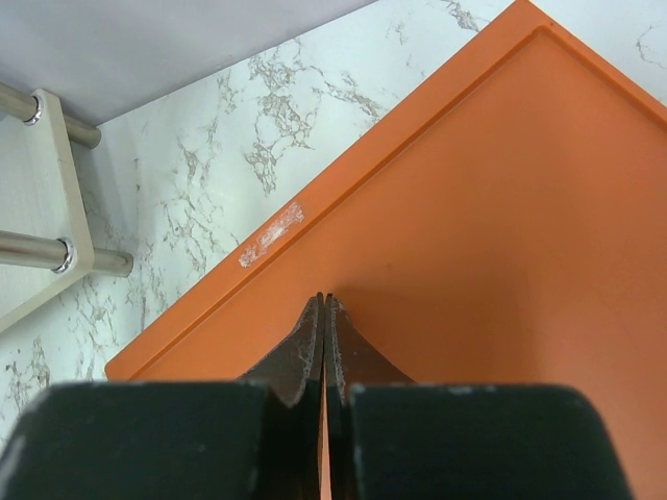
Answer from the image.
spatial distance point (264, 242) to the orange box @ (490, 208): 3.5 inches
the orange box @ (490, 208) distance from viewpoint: 5.8 inches
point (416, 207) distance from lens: 6.1 inches
